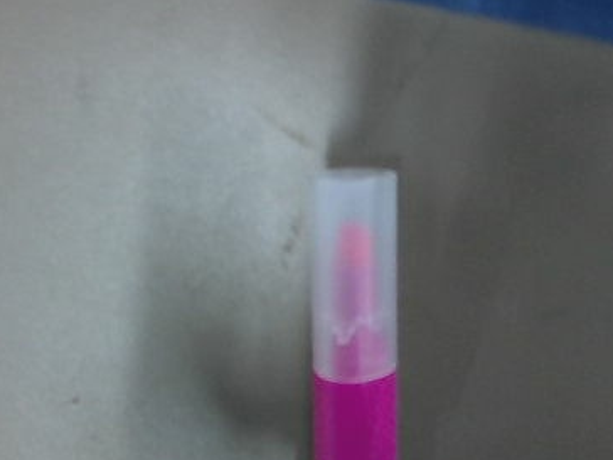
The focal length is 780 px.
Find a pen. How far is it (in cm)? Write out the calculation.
Pixel: (352, 288)
Edge pixels: (314, 406), (396, 406)
Size in pixels = 396 - 314 = 82 px
Actual size ≈ 1.5 cm
Distance from the camera = focal length · actual size / size in pixels = 780 · 1.5 / 82 = 14.3 cm
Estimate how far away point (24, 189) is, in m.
0.160
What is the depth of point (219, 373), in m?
0.166
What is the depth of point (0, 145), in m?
0.159
